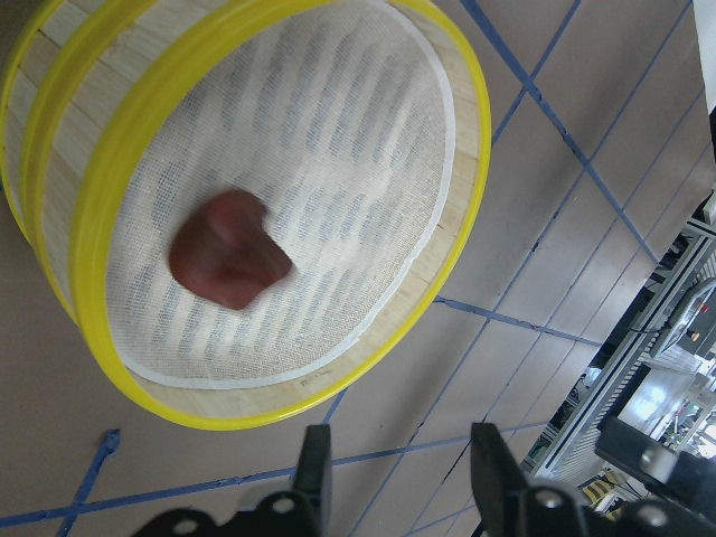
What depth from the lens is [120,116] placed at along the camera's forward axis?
0.530 ft

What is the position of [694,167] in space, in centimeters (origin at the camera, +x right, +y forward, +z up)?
(65.6, 101.9, 20.4)

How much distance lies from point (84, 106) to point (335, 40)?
0.107m

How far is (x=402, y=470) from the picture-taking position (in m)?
0.806

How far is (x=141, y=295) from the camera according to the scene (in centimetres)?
23.2

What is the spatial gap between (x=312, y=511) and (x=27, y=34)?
22.9cm

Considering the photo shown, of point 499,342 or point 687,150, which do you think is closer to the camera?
point 499,342

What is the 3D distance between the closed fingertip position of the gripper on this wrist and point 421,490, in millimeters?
834

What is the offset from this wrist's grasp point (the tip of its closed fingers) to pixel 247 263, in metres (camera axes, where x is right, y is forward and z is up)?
(-0.068, 0.092, 0.061)

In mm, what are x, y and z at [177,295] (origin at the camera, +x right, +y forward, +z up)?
(-87, 245, -12)

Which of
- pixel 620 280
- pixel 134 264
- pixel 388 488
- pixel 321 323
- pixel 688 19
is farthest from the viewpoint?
pixel 620 280

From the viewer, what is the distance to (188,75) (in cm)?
16.1

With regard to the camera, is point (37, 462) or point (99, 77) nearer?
point (99, 77)

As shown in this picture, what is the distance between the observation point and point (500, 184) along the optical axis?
0.561 meters

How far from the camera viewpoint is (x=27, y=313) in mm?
292

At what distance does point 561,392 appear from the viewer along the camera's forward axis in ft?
4.053

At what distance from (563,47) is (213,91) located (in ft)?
1.387

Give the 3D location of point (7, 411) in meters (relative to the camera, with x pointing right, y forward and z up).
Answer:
(-0.215, 0.314, -0.085)

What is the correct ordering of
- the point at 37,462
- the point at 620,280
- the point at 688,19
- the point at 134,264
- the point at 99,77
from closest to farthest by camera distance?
the point at 99,77
the point at 134,264
the point at 37,462
the point at 688,19
the point at 620,280

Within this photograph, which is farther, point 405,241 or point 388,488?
point 388,488

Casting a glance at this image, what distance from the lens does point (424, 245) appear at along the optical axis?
1.101 feet

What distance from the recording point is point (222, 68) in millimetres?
205

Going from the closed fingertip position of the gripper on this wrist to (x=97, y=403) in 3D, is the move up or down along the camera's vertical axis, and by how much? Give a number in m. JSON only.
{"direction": "down", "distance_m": 0.034}

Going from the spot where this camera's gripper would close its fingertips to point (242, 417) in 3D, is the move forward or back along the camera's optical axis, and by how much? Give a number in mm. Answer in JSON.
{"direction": "forward", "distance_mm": 111}

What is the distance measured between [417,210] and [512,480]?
8.53 inches

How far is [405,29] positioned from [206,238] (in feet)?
0.423

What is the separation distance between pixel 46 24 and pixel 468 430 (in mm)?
864
